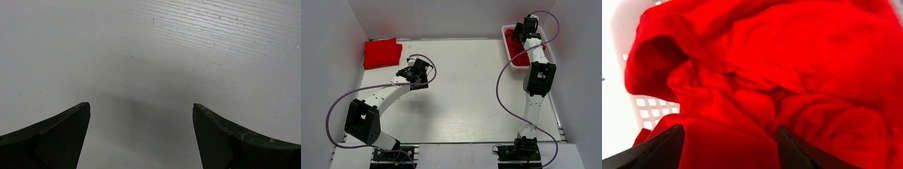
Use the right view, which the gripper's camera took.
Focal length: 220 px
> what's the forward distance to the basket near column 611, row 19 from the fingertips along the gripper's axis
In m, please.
0.079 meters
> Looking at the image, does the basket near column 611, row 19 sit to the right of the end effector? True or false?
false
